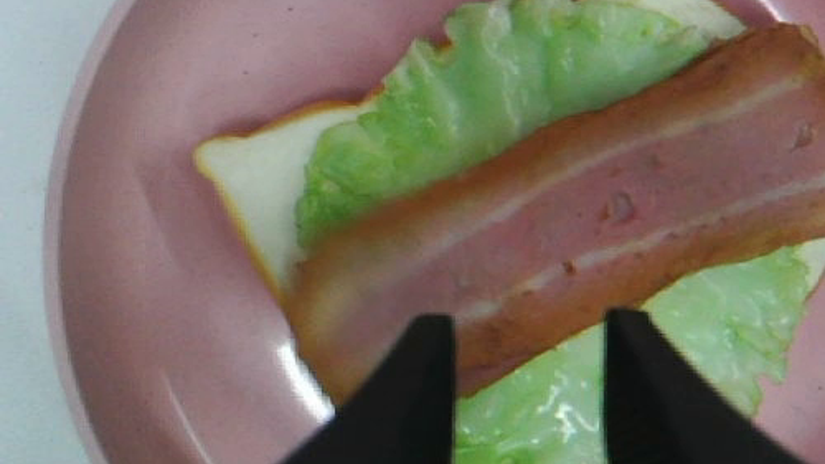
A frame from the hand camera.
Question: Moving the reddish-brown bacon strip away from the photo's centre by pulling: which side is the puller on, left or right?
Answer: Right

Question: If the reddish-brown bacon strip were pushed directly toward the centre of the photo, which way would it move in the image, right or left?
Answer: Left

